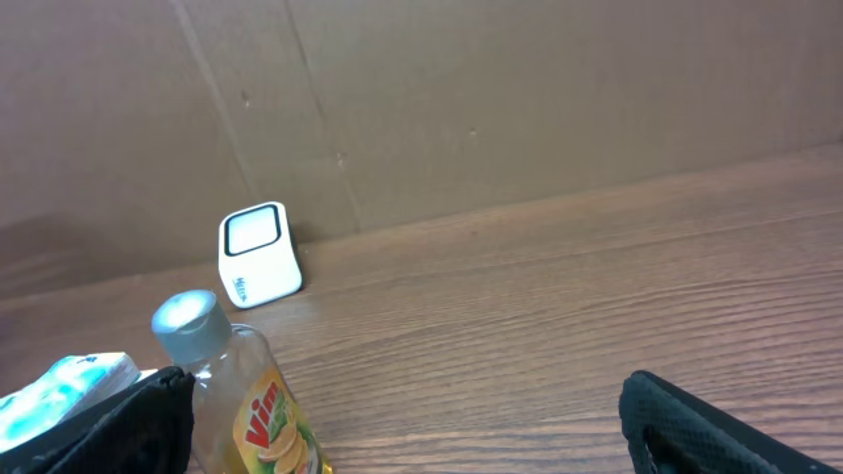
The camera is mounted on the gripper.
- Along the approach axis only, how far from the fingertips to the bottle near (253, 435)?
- 8.5 centimeters forward.
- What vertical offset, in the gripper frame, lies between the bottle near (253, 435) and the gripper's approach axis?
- You need 11.5 centimeters down.
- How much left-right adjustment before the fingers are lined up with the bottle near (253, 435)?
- 8.6 centimeters left or so.
